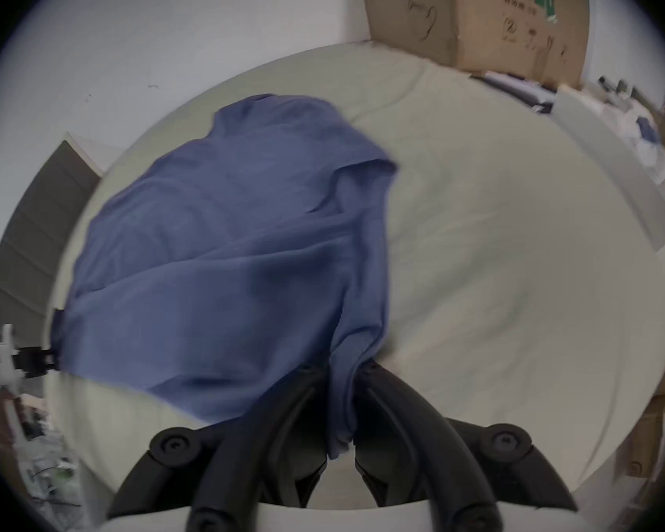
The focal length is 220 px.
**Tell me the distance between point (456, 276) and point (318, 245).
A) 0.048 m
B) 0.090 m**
B

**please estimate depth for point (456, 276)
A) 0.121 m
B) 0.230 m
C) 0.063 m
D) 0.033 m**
A

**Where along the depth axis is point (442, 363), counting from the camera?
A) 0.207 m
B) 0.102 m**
B

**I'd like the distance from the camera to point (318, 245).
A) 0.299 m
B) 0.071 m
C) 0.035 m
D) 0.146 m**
D

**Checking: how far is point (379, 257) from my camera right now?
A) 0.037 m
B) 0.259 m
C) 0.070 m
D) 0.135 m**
D

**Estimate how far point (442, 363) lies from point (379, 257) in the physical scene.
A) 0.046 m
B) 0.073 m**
B

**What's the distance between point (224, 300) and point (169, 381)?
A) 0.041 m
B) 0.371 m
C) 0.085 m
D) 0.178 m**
C

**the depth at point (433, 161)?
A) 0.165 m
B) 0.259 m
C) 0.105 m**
A

